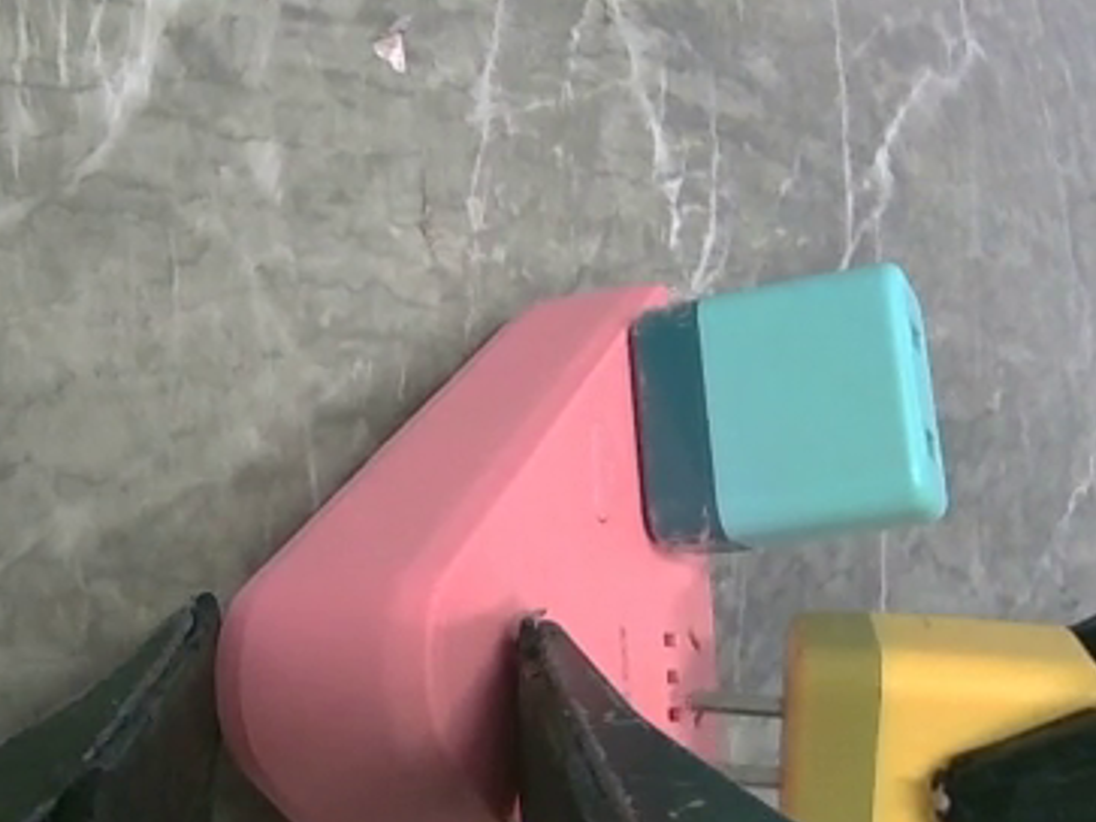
- Is the teal plug at (783, 400) more than 2.8 in in width? (yes/no)
- no
- If the robot picked up the yellow plug at (892, 690), which horizontal direction would it need to carry it to reach the pink socket block at (496, 515)?
- left
- With the pink socket block at (496, 515) as the fixed target, is the yellow plug at (892, 690) moved down or up in the image?
- up
- Moving the pink socket block at (496, 515) horizontally to reach the teal plug at (783, 400): right or left?
- right
- Image-space vertical direction needed to move the yellow plug at (892, 690) onto the teal plug at (783, 400): up or down?
- up
